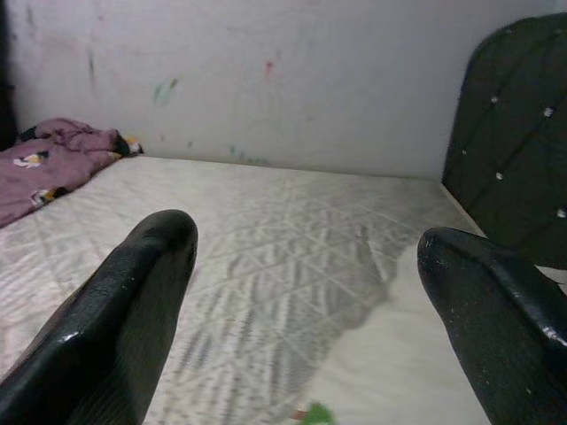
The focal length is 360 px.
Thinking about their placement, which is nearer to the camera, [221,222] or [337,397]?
[337,397]

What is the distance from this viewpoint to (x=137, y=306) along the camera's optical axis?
0.07m

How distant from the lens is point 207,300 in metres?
0.69

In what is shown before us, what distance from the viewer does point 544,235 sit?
735mm

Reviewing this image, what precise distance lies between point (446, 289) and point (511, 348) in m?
0.02

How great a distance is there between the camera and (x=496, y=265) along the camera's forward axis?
0.07 m

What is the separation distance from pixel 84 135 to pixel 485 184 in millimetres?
1463

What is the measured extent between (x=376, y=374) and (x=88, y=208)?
95.3 cm

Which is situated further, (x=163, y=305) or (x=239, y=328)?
(x=239, y=328)

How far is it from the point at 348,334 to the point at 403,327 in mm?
73

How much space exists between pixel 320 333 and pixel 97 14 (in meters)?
1.42

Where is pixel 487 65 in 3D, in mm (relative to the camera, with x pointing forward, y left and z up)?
(1047, -593, 426)

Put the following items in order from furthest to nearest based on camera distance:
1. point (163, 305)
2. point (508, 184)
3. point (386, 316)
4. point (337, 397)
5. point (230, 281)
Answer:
point (508, 184), point (230, 281), point (386, 316), point (337, 397), point (163, 305)

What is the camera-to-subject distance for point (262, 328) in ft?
2.08

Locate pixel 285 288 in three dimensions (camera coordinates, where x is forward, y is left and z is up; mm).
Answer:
(739, 0, -158)

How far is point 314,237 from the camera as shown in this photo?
3.083 ft

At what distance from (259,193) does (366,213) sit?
0.35 meters

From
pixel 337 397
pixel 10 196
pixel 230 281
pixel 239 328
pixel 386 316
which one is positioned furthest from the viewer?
pixel 10 196

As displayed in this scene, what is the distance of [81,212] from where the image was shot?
1021 mm

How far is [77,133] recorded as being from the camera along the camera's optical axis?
1.47 m

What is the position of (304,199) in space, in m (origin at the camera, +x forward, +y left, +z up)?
(1.164, -0.060, 0.038)

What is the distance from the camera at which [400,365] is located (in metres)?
0.39

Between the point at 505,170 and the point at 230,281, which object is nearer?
the point at 230,281
